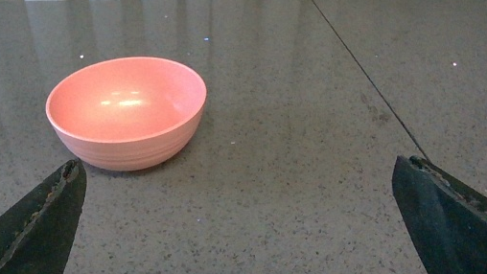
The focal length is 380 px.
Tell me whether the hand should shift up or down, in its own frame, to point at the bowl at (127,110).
down
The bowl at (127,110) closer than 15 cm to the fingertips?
no
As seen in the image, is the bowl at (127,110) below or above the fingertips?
above
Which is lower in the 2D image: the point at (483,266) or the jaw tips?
the point at (483,266)
